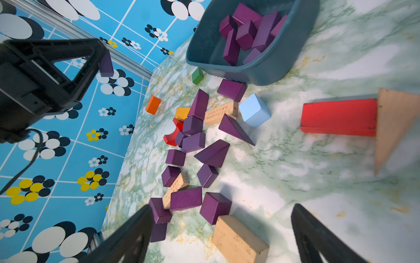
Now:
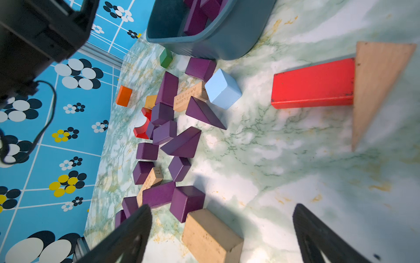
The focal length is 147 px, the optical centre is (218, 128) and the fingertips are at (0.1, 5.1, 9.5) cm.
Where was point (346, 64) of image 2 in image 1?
[369, 104]
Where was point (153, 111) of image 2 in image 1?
[185, 122]
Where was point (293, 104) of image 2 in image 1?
[320, 131]
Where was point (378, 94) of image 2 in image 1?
[397, 132]
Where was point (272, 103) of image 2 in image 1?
[301, 127]
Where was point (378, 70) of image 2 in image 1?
[397, 113]
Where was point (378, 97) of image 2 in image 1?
[397, 134]
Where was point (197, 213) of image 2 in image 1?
[226, 218]
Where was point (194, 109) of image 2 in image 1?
[227, 125]
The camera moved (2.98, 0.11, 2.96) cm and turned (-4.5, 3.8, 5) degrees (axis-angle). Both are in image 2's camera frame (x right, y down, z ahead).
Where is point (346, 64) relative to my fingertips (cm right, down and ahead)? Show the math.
In image 1: (369, 104)
Lens distortion: small, but non-square pixels can throw off triangulation
Depth ≈ 10.9 cm
Right of the camera ≈ 9.5 cm
Down from the camera ≈ -4.4 cm
Offset = (right, down, depth) − fingertips = (9.5, -4.4, 10.9) − (0.1, 5.1, 9.5) = (9.4, -9.5, 1.4) cm
Would closing now pinch that exact spot? no
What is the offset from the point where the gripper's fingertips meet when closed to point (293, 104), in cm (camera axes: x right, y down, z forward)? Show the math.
In image 1: (320, 131)
Lens distortion: small
Without the rotation = (320, 131) rotated by (4.5, -3.8, -5) degrees = (306, 111)
Disparity in x = 306 − 293 = 13 px
Pixels from centre = 306 − 218 = 88 px
Depth = (focal length × move right − pixels from centre × move ahead) ÷ disparity = (147 × 2.98 − 88 × 2.96) ÷ 13 = (438.06 − 260.48) ÷ 13 = 177.58 ÷ 13 = 13.7 cm
Right of the camera = (x − centre x) × depth ÷ focal length = (293 − 218) × 13.7 ÷ 147 = 7.0 cm
Down from the camera = (y − centre y) × depth ÷ focal length = (104 − 128) × 13.7 ÷ 147 = -2.2 cm
Offset = (right, down, depth) − fingertips = (7.0, -2.2, 13.7) − (0.1, 5.1, 9.5) = (6.9, -7.3, 4.2) cm
Would closing now pinch that exact spot? no
